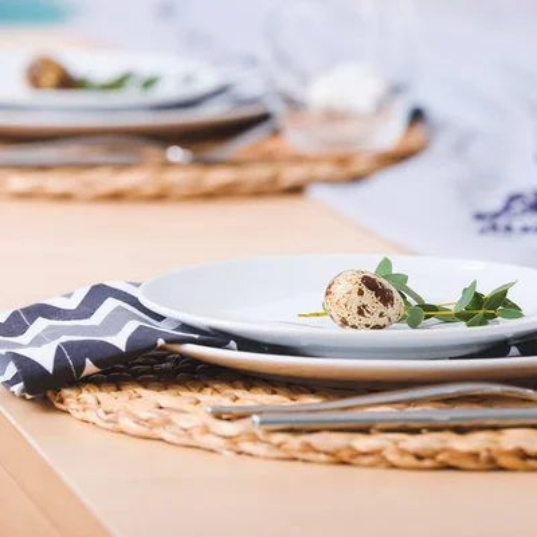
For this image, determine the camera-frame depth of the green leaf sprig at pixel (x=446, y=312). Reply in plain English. The distance from the camera to the green leaf sprig at pixel (x=446, y=312) is 902 mm.
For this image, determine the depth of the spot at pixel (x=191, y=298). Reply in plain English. The distance from the camera to the spot at pixel (x=191, y=298) is 949 mm.
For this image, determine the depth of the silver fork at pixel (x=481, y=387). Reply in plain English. The distance from the camera to the silver fork at pixel (x=481, y=387) is 818 mm.
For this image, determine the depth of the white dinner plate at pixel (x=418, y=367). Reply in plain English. The distance from the camera to the white dinner plate at pixel (x=418, y=367) is 842 mm.
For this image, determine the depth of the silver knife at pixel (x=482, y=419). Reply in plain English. The distance from the camera to the silver knife at pixel (x=482, y=419) is 819 mm.
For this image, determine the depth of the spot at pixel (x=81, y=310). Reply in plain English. The distance from the camera to the spot at pixel (x=81, y=310) is 954 mm.
